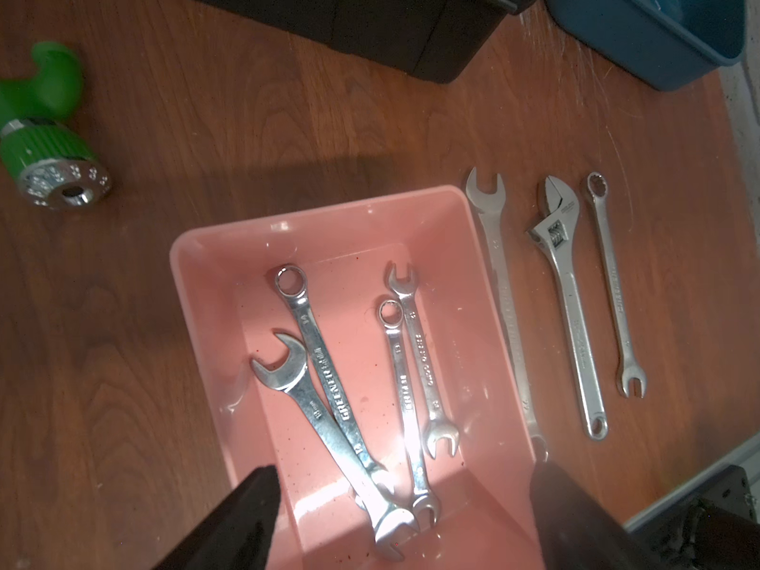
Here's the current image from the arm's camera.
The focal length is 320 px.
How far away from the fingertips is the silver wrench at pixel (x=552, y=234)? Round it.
It's 28 cm.
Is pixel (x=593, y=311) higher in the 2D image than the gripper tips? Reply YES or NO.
YES.
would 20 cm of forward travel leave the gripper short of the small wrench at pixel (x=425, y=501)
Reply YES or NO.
NO
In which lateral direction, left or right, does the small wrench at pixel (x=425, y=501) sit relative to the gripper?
Right, I think.
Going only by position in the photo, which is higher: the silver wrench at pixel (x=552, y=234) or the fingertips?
The silver wrench at pixel (x=552, y=234) is higher in the photo.
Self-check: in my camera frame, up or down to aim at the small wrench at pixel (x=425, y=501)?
The gripper should go down.
